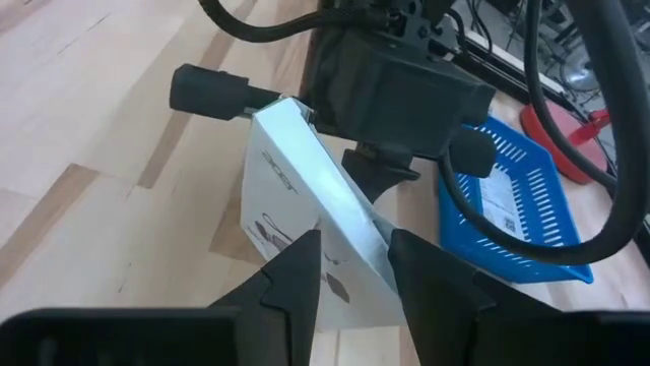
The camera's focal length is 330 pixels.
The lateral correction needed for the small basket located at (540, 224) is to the right.
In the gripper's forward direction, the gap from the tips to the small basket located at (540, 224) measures 16.7 cm.
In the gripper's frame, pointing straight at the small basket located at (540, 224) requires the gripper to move down.
